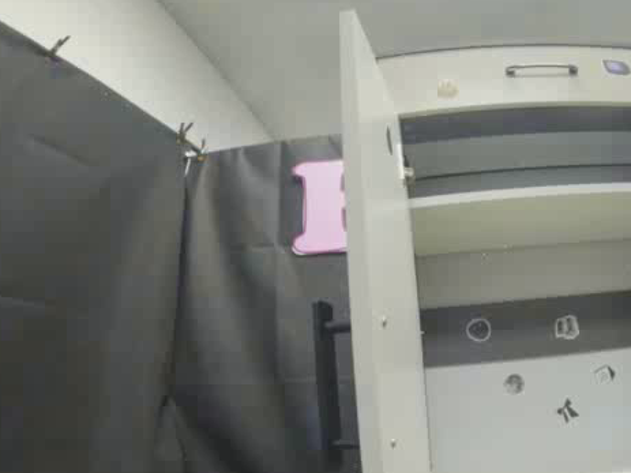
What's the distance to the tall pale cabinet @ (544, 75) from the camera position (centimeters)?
approximately 57.4 centimeters

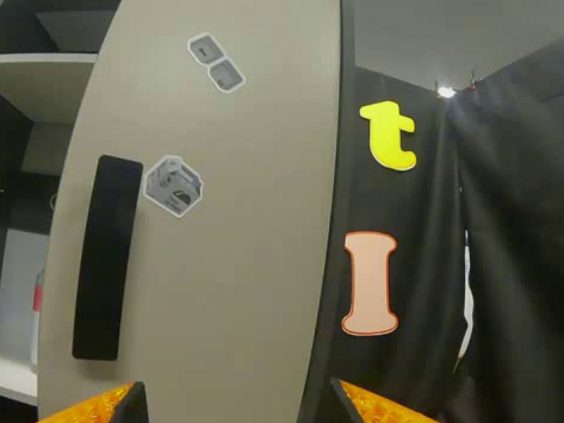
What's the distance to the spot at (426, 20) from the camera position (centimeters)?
approximately 134.4 centimeters

